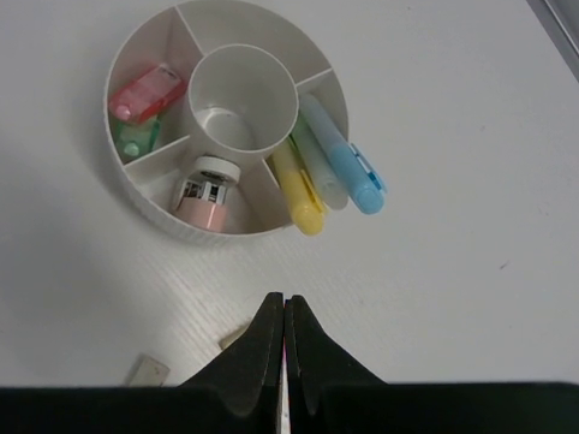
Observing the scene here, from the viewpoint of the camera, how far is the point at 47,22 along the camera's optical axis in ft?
1.15

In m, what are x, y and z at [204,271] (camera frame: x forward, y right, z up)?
(0.356, -0.064, -0.041)

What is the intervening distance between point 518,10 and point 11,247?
520 mm

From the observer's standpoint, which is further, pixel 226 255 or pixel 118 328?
pixel 226 255

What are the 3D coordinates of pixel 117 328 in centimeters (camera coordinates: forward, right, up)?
(33.1, -12.2, -7.9)

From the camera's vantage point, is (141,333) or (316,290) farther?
(316,290)

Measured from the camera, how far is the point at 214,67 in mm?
273

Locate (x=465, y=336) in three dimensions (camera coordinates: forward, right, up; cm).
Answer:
(41.8, 15.8, -10.7)

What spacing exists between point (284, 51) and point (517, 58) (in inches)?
11.56

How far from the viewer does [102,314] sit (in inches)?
12.95

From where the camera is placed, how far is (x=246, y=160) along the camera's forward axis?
0.27 metres

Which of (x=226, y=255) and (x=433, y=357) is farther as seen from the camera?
(x=433, y=357)

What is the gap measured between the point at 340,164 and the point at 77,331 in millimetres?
214

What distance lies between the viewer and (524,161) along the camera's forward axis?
0.47 m

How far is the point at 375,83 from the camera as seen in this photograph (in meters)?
0.43

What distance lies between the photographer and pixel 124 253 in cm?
34.0

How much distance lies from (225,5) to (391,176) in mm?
201

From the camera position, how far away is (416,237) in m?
0.42

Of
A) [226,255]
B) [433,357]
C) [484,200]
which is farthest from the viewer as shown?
[484,200]

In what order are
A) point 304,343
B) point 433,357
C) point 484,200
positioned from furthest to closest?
point 484,200 → point 433,357 → point 304,343

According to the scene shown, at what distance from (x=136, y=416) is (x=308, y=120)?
11.09 inches

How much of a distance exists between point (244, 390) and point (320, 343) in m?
0.03

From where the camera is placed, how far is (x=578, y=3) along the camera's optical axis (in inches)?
20.70
